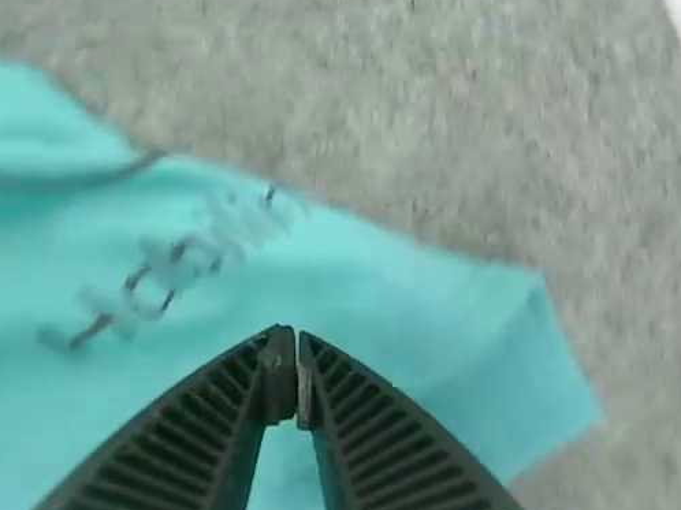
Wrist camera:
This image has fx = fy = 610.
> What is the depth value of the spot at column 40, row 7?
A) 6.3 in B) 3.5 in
A
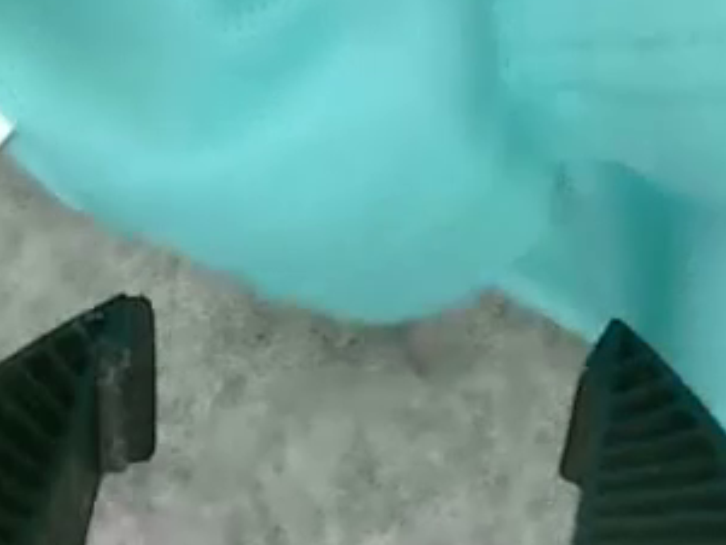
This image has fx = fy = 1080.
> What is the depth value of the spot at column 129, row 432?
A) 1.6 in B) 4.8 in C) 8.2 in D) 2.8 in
B
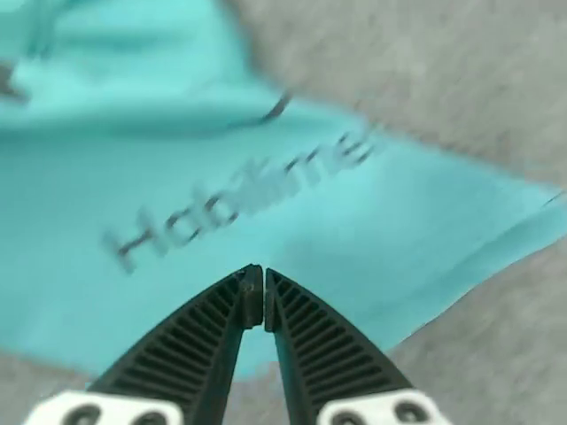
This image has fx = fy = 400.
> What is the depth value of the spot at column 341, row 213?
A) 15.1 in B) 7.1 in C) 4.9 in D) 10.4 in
B
